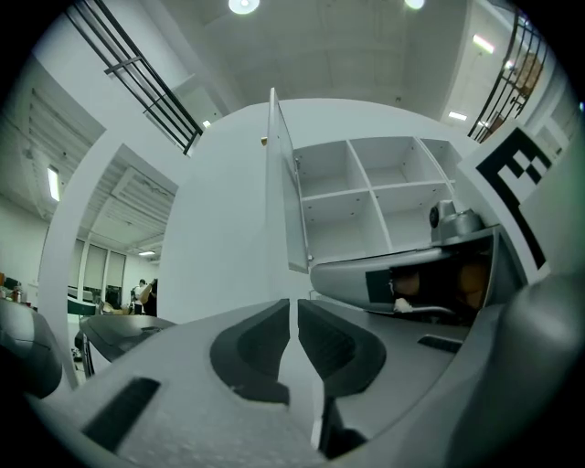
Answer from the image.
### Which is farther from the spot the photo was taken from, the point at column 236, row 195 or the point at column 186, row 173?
the point at column 186, row 173

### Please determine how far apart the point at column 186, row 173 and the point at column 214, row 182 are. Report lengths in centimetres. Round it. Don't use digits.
sixty-eight centimetres

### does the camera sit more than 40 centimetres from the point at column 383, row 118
yes

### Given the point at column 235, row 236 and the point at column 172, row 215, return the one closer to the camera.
the point at column 235, row 236

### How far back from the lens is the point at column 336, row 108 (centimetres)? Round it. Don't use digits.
one hundred twelve centimetres

